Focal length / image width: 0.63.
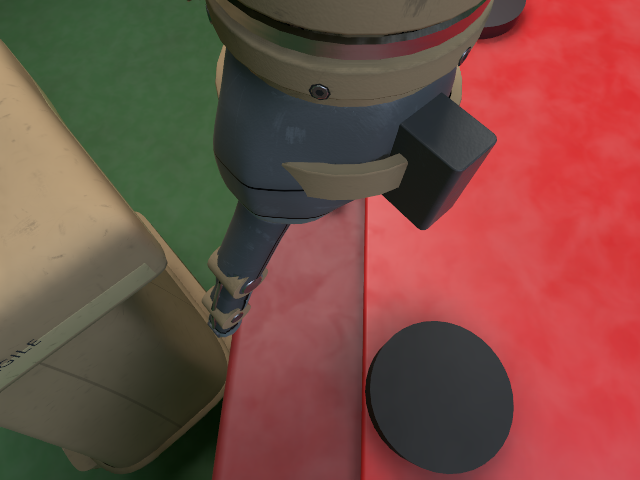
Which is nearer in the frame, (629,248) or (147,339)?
(629,248)

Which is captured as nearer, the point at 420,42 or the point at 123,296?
the point at 420,42

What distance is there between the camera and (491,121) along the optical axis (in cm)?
41.6

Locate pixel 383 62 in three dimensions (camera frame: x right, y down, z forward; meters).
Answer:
(0.011, -0.031, 0.071)

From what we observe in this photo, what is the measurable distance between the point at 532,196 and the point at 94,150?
1283mm

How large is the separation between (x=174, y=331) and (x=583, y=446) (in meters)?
0.536

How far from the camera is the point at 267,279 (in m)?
0.359

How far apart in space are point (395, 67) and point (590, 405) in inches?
13.59

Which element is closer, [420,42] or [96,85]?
[420,42]

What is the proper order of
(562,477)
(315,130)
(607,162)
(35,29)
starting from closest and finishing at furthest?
1. (315,130)
2. (562,477)
3. (607,162)
4. (35,29)

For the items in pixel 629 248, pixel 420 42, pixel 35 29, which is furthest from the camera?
pixel 35 29

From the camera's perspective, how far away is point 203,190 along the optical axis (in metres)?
1.215

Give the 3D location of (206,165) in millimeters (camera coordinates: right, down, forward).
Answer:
(-348, -229, 1250)

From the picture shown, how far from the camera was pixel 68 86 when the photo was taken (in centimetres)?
136.4

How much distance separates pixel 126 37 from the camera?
145.6cm

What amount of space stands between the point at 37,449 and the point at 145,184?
2.361 ft

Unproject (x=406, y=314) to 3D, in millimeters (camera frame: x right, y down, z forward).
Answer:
(71, 62, 336)

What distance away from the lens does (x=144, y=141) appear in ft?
4.204

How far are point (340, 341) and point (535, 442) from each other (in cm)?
16.1

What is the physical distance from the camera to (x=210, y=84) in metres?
1.377

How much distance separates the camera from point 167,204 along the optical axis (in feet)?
3.920

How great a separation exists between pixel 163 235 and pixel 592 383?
1.072 metres

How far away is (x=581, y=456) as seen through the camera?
11.69 inches
